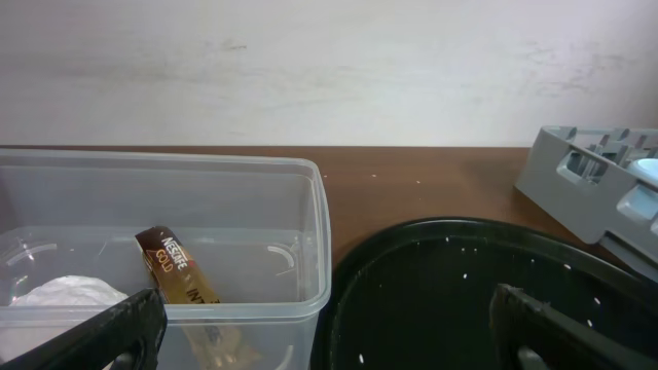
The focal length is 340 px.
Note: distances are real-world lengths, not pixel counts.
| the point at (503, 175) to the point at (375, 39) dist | 32 centimetres |
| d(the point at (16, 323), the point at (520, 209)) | 55 centimetres |
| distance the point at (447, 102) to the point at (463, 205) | 24 centimetres |
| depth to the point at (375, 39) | 56 centimetres |
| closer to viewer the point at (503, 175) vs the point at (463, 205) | The point at (463, 205) |
